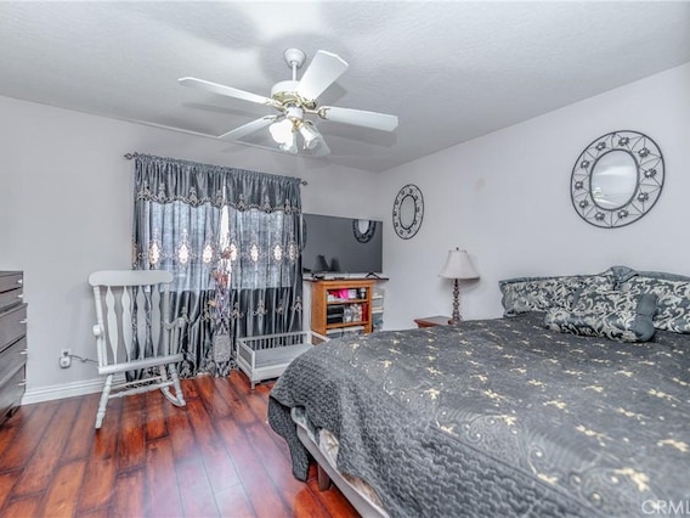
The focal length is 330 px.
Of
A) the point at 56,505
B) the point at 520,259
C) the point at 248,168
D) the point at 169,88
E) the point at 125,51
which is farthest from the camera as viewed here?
the point at 248,168

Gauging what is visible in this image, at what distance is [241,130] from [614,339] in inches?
101

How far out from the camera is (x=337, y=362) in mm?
1556

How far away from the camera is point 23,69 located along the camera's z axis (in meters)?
2.21

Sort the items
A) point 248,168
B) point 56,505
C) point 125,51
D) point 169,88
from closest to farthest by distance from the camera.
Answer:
point 56,505, point 125,51, point 169,88, point 248,168

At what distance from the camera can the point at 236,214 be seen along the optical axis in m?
3.50

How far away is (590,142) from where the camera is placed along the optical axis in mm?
2533

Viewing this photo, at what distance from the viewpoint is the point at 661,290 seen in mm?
1947

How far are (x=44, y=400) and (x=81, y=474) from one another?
1.38 metres

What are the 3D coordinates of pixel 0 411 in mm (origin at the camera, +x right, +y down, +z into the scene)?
(-2273, 1006, 2156)

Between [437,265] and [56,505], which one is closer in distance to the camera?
[56,505]

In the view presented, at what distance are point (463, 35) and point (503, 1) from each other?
26 cm

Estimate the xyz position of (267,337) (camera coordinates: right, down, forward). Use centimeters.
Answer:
(-83, 84, 354)

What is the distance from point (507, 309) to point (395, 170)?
2454 mm

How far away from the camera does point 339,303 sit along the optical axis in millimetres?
4034

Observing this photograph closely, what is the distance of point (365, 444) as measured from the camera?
125cm

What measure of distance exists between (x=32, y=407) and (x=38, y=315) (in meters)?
0.72

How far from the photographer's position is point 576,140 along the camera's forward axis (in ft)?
8.60

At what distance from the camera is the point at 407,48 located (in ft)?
6.45

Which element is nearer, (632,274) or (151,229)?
(632,274)

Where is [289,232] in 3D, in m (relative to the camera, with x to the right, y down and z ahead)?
(-0.64, -0.30, 3.82)

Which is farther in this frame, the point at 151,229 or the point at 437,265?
the point at 437,265

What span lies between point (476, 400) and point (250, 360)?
245cm
